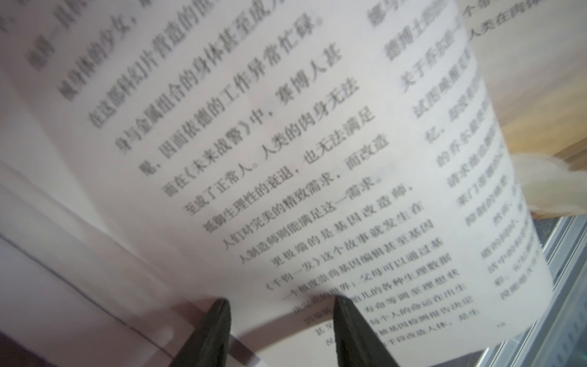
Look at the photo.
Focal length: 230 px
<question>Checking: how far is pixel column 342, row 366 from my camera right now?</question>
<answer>The camera is 8.8 centimetres from pixel column 342, row 366.</answer>
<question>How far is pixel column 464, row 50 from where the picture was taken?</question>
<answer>The camera is 6.6 centimetres from pixel column 464, row 50.</answer>
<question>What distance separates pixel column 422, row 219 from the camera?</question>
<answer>7.9 centimetres from the camera.</answer>
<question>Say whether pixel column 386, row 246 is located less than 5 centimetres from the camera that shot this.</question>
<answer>no</answer>
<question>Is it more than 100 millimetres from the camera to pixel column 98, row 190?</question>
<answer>no</answer>
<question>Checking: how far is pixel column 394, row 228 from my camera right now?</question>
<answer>Somewhere near 8.1 centimetres.</answer>
